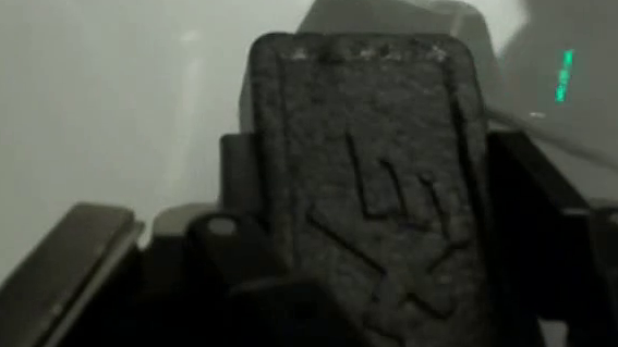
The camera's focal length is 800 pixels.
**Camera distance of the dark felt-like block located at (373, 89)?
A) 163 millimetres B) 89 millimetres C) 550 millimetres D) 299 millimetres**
A

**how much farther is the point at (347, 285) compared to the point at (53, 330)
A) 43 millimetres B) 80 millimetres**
A

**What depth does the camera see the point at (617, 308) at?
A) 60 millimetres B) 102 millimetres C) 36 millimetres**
B

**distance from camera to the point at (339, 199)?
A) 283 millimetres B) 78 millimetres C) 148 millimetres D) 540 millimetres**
C

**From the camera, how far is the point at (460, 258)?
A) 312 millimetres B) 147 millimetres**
B

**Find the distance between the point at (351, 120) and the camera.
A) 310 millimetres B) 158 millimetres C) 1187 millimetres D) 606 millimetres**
B

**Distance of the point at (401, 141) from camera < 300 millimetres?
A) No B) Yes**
B

